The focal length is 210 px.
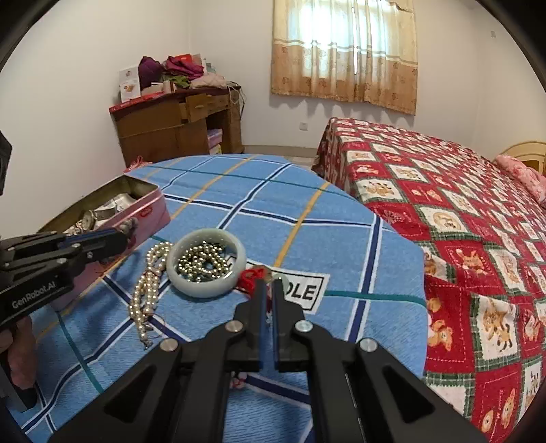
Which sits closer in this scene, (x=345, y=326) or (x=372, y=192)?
(x=345, y=326)

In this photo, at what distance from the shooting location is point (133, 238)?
8.00 inches

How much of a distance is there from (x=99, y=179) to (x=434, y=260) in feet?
5.181

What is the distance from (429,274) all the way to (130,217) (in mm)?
314

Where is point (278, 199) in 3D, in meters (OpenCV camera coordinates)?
(0.015, -0.040, 0.252)

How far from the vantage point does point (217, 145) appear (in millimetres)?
1704

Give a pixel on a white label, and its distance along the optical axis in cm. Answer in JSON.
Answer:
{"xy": [307, 291], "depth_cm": 15.1}

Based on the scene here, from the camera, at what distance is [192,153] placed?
1218mm

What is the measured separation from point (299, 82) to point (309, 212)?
1980 mm

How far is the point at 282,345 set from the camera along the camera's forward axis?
7.2cm

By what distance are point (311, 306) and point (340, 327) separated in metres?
0.029

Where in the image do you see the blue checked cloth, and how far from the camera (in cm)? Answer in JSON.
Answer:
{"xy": [273, 211], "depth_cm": 23.5}

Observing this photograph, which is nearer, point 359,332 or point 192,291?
point 359,332

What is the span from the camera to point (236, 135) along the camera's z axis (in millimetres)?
1949

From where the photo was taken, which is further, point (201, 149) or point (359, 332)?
point (201, 149)

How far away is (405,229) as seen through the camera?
0.225m

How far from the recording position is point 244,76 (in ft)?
5.496

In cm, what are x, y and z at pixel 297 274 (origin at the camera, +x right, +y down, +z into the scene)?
(2.5, 3.4, 16.7)

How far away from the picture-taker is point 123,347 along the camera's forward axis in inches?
4.47
